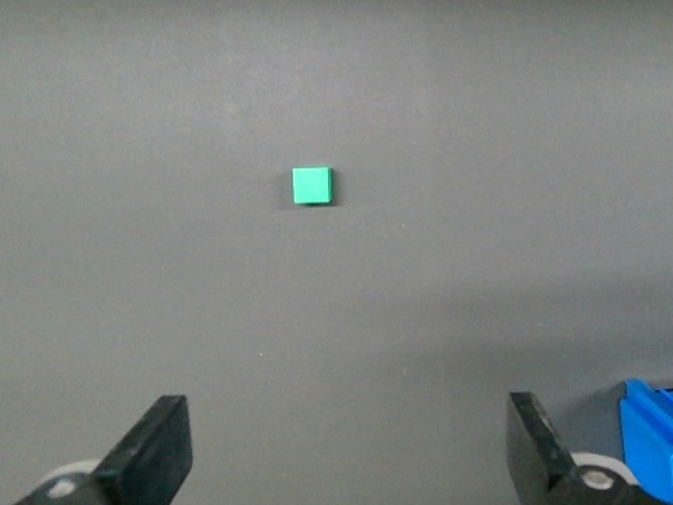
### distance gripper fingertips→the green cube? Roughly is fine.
about 40 cm

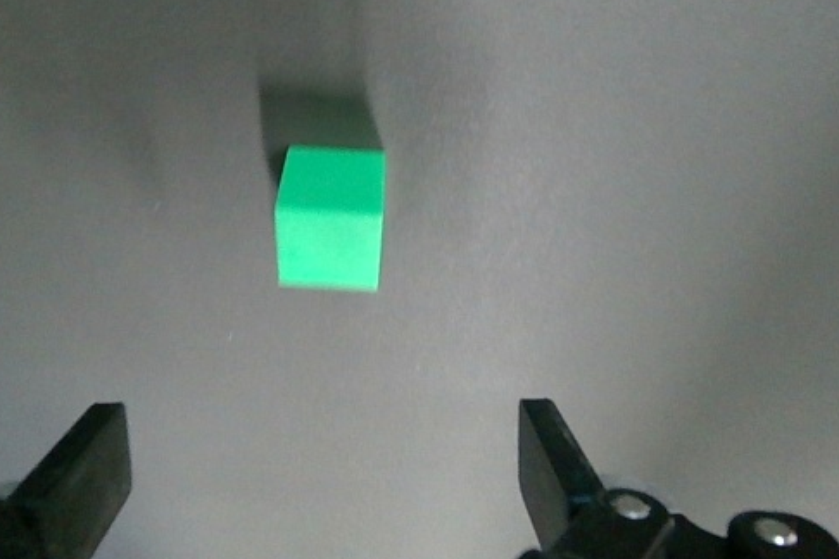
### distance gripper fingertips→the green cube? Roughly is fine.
about 8 cm

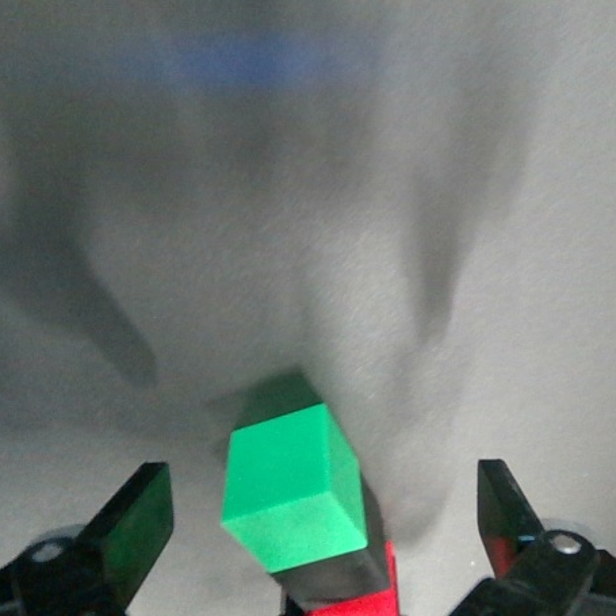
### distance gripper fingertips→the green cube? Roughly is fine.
about 2 cm

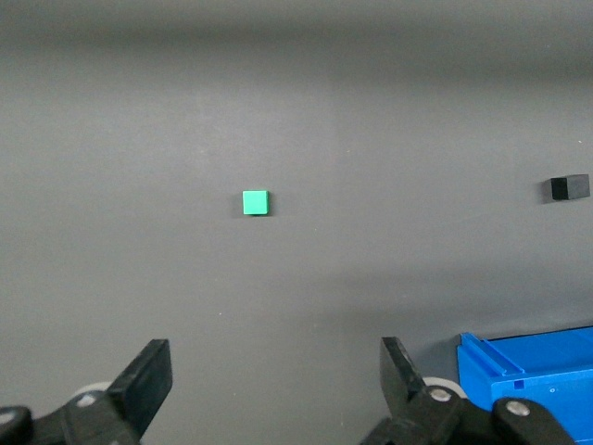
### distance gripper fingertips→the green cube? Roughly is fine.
about 40 cm

